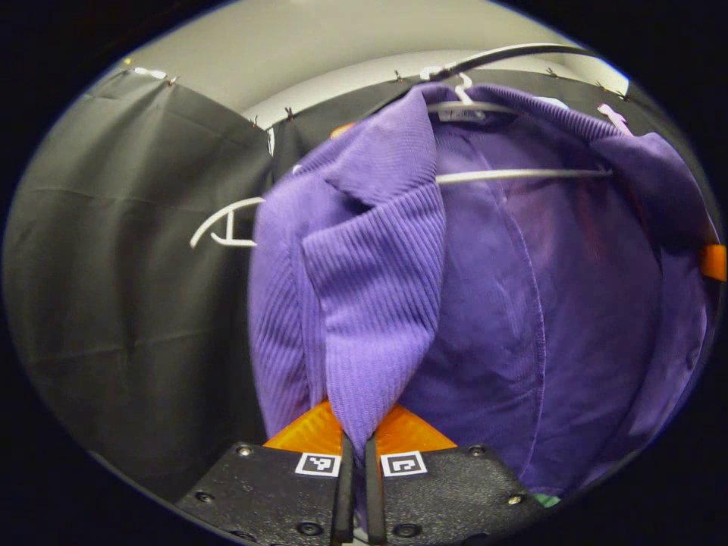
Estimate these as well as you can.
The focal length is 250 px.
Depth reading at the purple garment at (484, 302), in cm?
15.0 centimetres
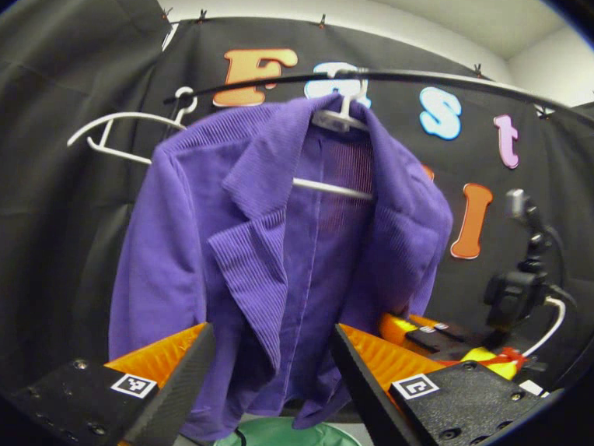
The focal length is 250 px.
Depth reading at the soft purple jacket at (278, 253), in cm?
23.7 centimetres
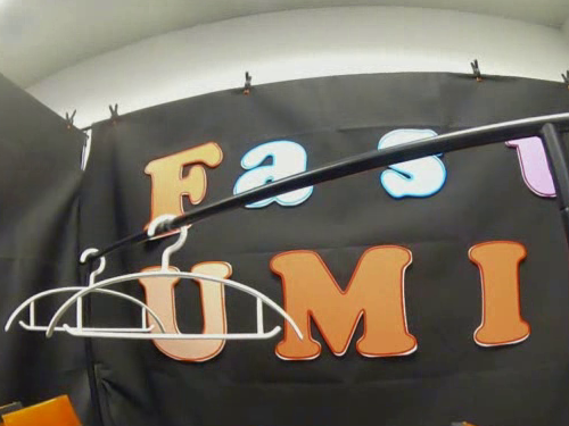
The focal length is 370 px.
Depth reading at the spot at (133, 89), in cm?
212.6 centimetres
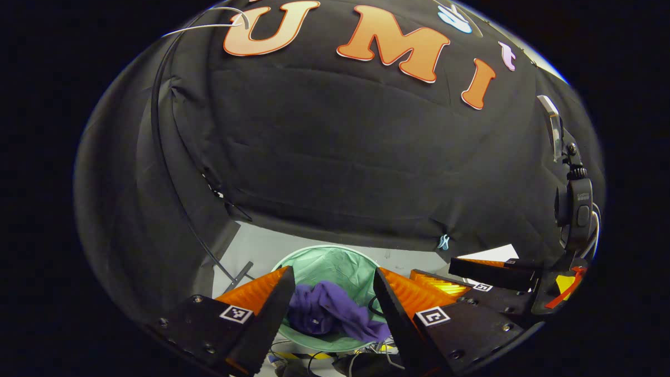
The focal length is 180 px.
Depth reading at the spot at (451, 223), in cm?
78.3 centimetres
